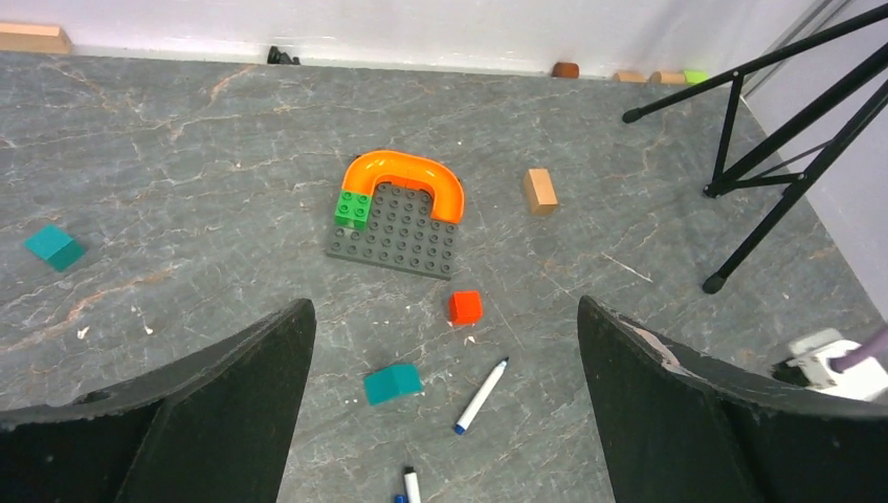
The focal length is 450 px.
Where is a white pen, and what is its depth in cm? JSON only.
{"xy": [494, 376], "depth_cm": 42.8}
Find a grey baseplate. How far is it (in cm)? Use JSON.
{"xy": [405, 241], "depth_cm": 46.8}
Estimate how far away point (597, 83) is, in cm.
68.3
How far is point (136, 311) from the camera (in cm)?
38.5
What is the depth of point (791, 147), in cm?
73.4
